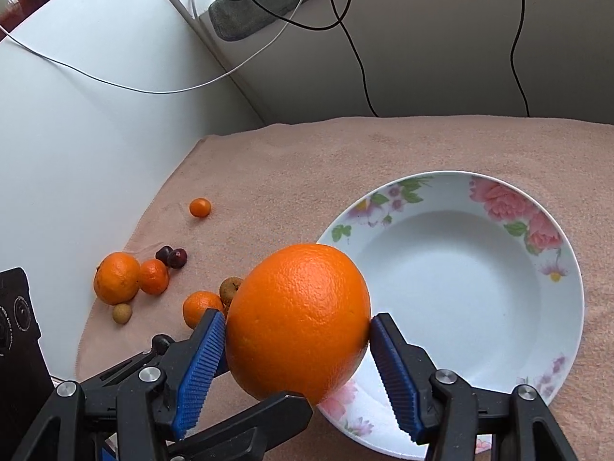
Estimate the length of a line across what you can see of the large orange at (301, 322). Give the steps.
Real size ≈ 5.7 cm
Edges: (227, 317), (368, 328)
Size in pixels = √((368 − 227)² + (328 − 317)²) = 141 px
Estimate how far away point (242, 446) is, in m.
0.077
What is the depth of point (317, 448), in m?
0.156
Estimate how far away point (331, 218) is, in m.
0.259
